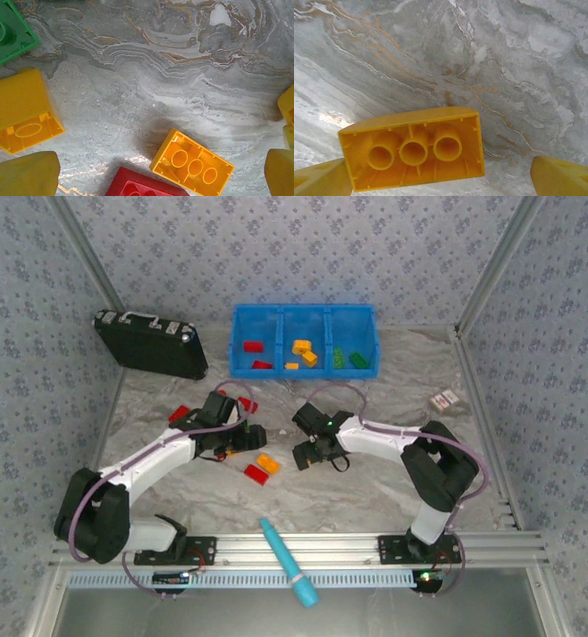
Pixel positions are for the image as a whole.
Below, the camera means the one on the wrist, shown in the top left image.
the orange lego at 192,165 depth along approach from the jaw tips: 5.5 cm
Wrist camera up/down from the tool axis toward the orange lego at 192,165: down
left or right from the fingertips to the orange lego at 192,165: right
